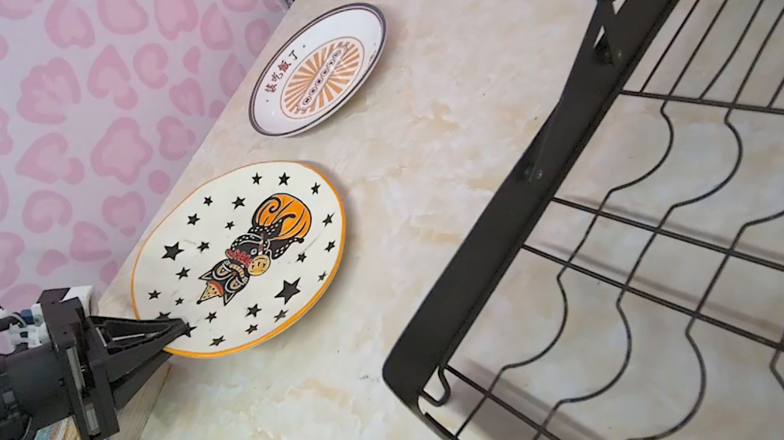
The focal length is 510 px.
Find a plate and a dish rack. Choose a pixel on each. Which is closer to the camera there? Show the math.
Plate: pixel (321, 67), depth: about 63.8 cm
Dish rack: pixel (737, 317), depth: about 26.3 cm
Depths: 26.3 < 63.8
Closer: dish rack
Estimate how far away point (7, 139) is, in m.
0.638
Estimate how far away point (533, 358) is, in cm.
29.1
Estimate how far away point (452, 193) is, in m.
0.421
